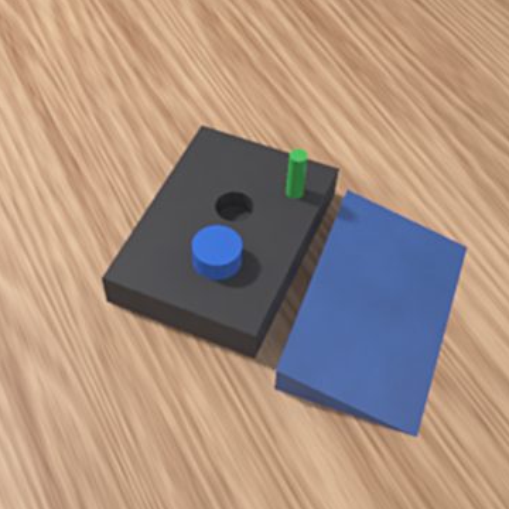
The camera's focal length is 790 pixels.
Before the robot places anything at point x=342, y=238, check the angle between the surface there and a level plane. 15 degrees.
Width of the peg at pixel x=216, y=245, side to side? 22 millimetres.
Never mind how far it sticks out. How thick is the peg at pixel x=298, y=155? 8 millimetres.
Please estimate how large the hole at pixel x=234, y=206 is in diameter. 18 millimetres.
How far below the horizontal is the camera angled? 53 degrees.
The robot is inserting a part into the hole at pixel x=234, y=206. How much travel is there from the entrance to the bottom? 11 millimetres.
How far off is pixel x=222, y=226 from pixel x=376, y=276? 73 millimetres.
